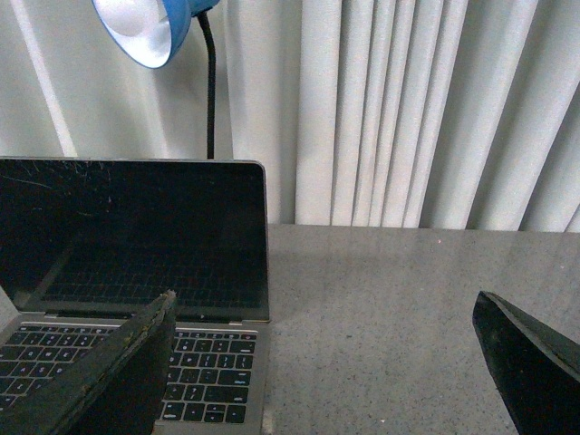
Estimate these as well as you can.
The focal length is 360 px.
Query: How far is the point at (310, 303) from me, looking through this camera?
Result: Approximately 18.3 in.
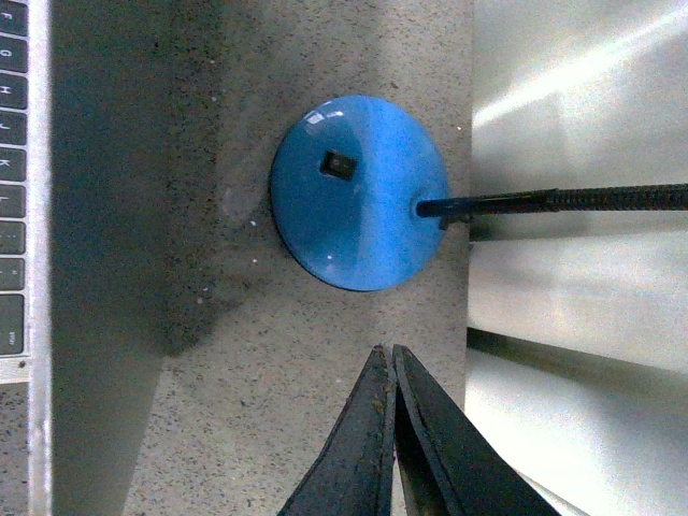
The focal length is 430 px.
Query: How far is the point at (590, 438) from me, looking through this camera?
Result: Approximately 9.9 in.
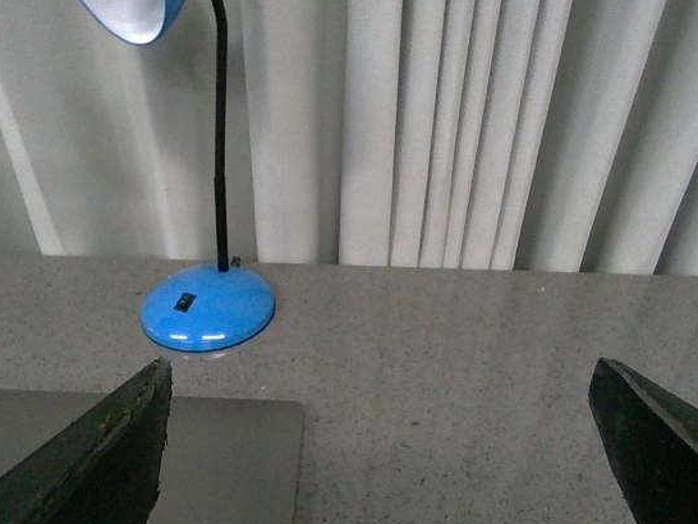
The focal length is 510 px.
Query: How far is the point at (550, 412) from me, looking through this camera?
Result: Approximately 17.1 in.
